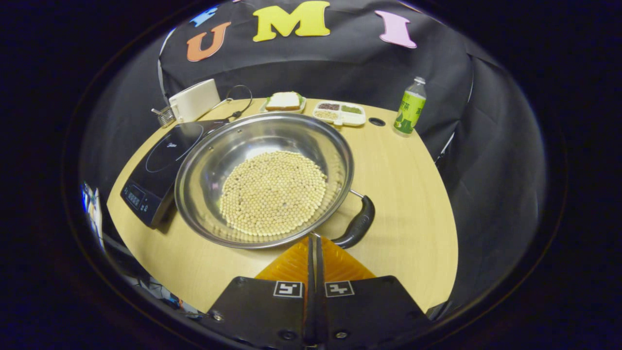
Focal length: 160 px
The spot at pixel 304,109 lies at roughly 48 centimetres from the camera.
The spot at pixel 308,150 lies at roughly 28 centimetres from the camera.
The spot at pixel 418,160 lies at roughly 32 centimetres from the camera.
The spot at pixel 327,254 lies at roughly 11 centimetres from the camera.
